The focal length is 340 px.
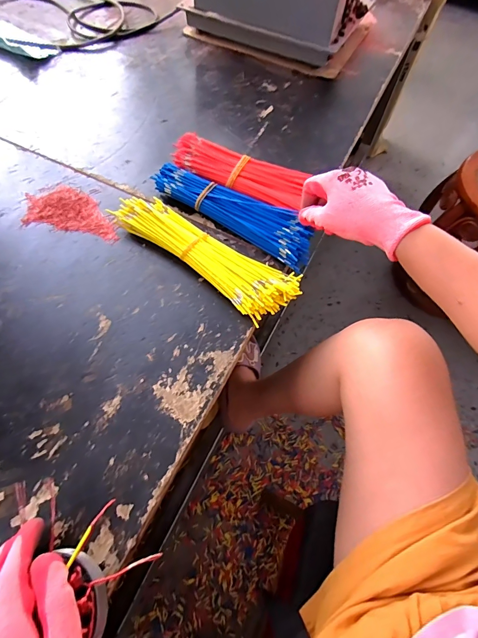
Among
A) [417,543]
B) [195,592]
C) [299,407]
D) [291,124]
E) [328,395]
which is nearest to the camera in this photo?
[417,543]

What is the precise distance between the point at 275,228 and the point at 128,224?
199 millimetres

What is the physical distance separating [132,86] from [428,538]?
32.55 inches

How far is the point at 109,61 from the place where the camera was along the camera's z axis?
0.665 meters

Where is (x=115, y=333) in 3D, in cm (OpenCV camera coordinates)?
(-14.9, 1.7, 40.9)

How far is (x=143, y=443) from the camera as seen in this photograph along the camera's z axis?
1.143 feet

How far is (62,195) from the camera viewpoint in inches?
19.70

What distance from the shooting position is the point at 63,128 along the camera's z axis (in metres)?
0.567

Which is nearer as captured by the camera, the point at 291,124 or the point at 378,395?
the point at 378,395

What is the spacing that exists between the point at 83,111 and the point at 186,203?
12.03 inches

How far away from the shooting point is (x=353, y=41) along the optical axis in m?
0.712

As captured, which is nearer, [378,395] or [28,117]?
[378,395]

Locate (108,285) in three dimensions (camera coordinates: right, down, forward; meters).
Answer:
(-0.169, -0.043, 0.438)

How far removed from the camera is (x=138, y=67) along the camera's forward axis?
665mm

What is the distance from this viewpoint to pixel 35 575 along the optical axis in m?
0.252

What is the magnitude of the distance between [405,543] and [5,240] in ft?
2.029

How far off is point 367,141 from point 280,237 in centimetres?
95.8

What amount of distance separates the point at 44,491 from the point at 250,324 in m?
0.274

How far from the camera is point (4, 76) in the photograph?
0.631 m

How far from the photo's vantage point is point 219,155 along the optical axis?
19.99 inches

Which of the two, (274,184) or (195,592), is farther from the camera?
(195,592)

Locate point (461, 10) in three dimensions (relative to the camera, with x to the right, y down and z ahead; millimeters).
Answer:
(1183, -1637, 1795)

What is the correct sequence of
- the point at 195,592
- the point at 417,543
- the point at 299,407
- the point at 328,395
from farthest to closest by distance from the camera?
the point at 195,592 > the point at 299,407 > the point at 328,395 > the point at 417,543
